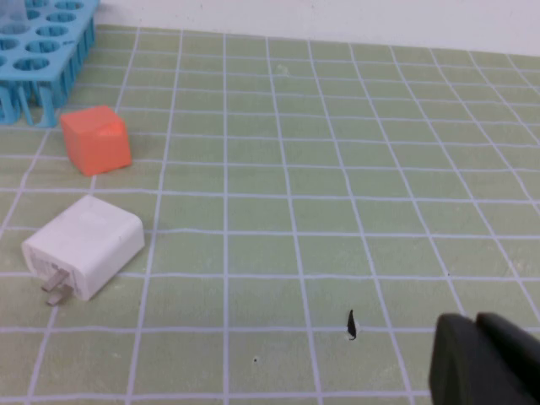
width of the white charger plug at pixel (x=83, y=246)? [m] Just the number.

0.064

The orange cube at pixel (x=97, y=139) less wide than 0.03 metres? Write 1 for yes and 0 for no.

0

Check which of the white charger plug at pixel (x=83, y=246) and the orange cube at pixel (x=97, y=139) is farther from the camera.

orange cube

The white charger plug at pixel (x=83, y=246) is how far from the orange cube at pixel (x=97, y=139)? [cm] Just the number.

10.6

